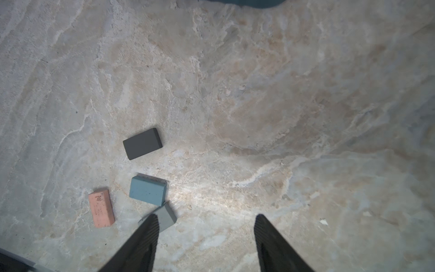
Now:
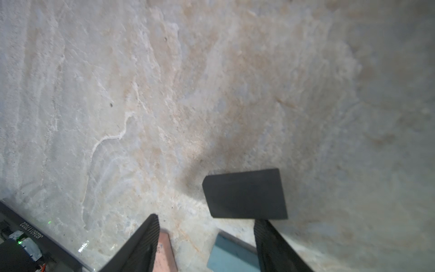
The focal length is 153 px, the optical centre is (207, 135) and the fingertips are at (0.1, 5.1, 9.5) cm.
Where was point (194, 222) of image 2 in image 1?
[123, 173]
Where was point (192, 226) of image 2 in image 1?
[122, 177]
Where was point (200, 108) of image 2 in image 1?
[122, 107]
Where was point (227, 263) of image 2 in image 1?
[139, 187]
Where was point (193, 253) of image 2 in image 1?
[124, 198]
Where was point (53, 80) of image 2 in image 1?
[40, 103]
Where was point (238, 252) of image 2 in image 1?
[144, 179]
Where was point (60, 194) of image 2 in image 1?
[24, 188]
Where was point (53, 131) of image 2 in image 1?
[31, 136]
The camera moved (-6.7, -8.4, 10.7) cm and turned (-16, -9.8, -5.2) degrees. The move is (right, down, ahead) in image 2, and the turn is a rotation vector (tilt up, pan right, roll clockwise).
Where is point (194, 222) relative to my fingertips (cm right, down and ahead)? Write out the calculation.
Match in image 1: (123, 173)
Lens distortion: small
Corrected for the turn = (123, 173) rotated by (16, 9.8, 5.2) degrees = (155, 122)
Shift in y = 122 - 222 = -100 px
Pixels from centre = 122 - 135 = -13 px
Depth = (focal length × move down - pixels from centre × move ahead) / shift = (153 × (-8.4) - (-13) × 10.7) / (-100) = (-1285.2 - (-139.1)) / (-100) = -1146.1 / (-100) = 11.5 cm
Right of the camera ≈ -1.0 cm
Down from the camera ≈ 6.0 cm
Offset = (right, down, depth) - fingertips = (-1.0, 6.0, 11.5) - (0.1, 5.1, 9.5) = (-1.1, 0.9, 2.0) cm
Would the fingertips close on that exact spot? maybe
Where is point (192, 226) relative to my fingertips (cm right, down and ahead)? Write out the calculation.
Match in image 1: (122, 177)
Lens distortion: small
Corrected for the turn = (122, 177) rotated by (16, 9.8, 5.2) degrees = (154, 126)
Shift in y = 126 - 226 = -100 px
Pixels from centre = 126 - 135 = -9 px
Depth = (focal length × move down - pixels from centre × move ahead) / shift = (153 × (-8.4) - (-9) × 10.7) / (-100) = (-1285.2 - (-96.3)) / (-100) = -1188.9 / (-100) = 11.9 cm
Right of the camera ≈ -1.2 cm
Down from the camera ≈ 6.6 cm
Offset = (right, down, depth) - fingertips = (-1.2, 6.6, 11.9) - (0.1, 5.1, 9.5) = (-1.3, 1.5, 2.4) cm
Would the fingertips close on that exact spot? no
